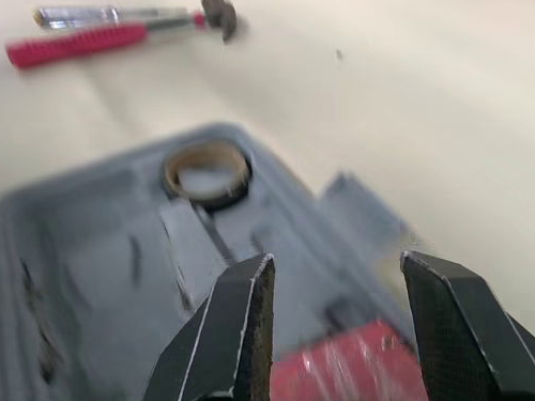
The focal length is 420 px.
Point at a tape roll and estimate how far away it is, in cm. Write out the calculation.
Position in the image: (213, 155)
Opposite edges: (166, 186), (249, 167)
Size in the image = sqrt((249 - 166)**2 + (186 - 167)**2) = 85 px
Real size ~ 4.2 cm
Distance from the camera = focal length * real size / size in the image = 420 * 4.2 / 85 = 20.8 cm
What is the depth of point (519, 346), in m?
0.063
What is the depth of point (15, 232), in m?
0.189
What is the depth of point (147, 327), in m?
0.164
